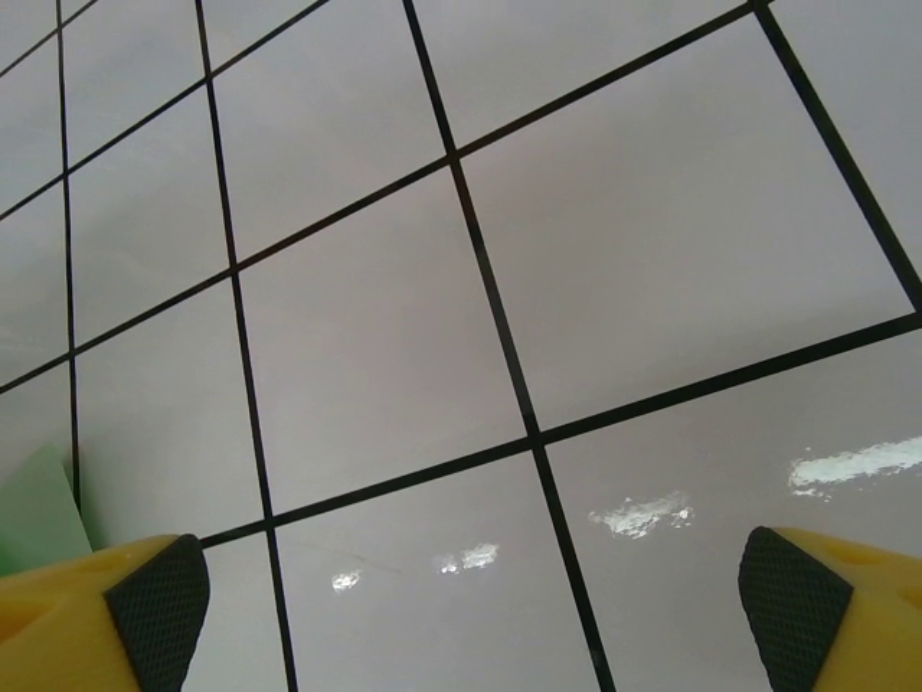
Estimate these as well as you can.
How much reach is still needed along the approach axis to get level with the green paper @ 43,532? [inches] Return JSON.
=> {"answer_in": 4.5}
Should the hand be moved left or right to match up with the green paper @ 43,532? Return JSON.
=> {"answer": "left"}
